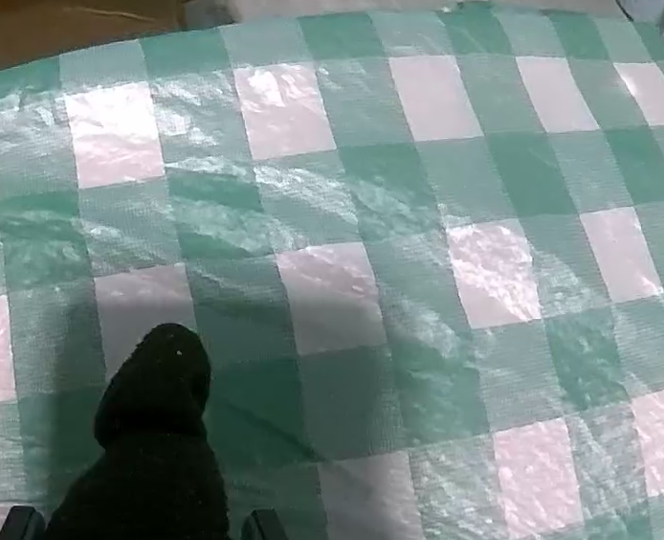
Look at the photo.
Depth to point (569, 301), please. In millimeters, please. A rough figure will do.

204

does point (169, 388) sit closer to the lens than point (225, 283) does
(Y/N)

Y.

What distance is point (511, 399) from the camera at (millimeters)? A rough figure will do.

189

